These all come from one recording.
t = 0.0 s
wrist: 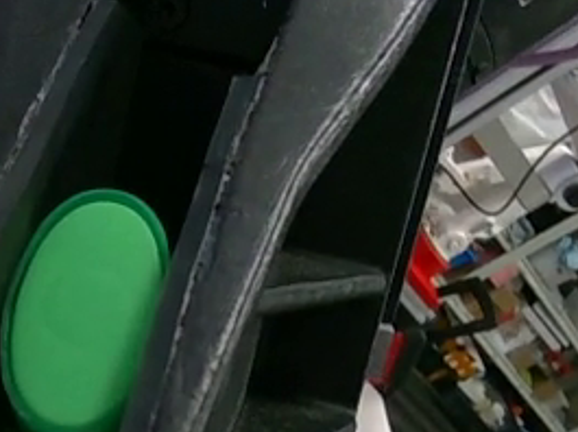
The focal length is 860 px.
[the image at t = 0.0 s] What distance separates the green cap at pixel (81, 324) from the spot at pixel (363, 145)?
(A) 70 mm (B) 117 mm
(A) 70 mm
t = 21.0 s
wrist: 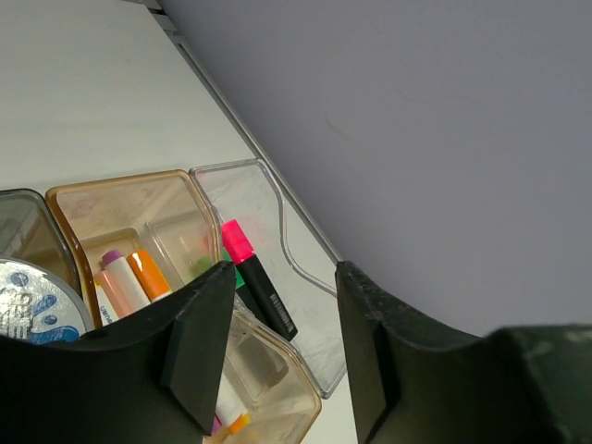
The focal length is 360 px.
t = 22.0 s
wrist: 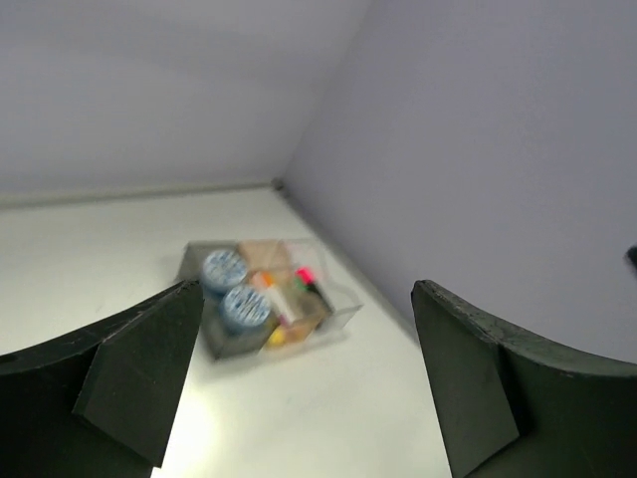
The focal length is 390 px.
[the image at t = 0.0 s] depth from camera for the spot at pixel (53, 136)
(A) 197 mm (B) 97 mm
(B) 97 mm
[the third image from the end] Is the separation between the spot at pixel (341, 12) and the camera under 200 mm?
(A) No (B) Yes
(B) Yes
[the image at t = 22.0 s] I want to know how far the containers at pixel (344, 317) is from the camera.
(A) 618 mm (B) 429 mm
(A) 618 mm
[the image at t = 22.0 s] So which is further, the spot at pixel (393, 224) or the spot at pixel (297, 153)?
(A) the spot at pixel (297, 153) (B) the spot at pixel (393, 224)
(A) the spot at pixel (297, 153)
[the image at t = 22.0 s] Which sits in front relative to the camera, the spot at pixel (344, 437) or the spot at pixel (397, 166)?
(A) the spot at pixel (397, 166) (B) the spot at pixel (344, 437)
(B) the spot at pixel (344, 437)
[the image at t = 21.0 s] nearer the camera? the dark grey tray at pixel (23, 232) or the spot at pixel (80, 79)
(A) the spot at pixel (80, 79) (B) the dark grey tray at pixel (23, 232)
(B) the dark grey tray at pixel (23, 232)
